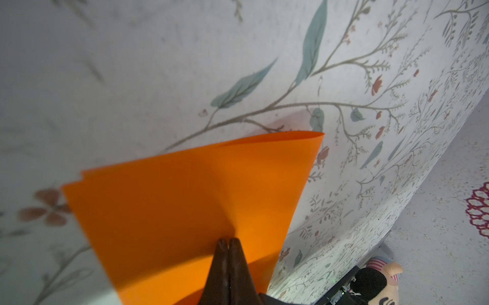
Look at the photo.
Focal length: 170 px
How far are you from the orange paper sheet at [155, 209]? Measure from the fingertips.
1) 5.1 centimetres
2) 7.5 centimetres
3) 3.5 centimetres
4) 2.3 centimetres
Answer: 1
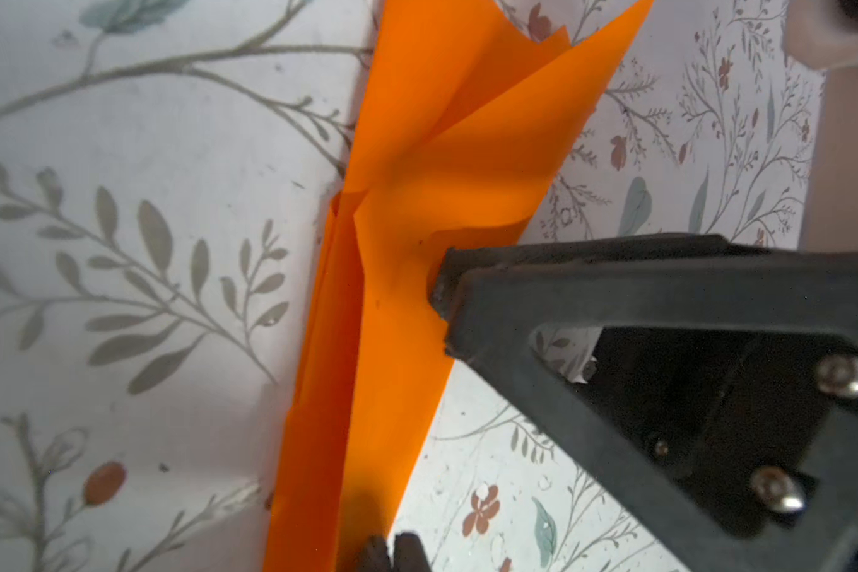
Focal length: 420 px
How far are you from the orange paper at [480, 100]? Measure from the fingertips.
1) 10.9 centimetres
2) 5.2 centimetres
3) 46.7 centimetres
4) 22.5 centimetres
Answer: 1
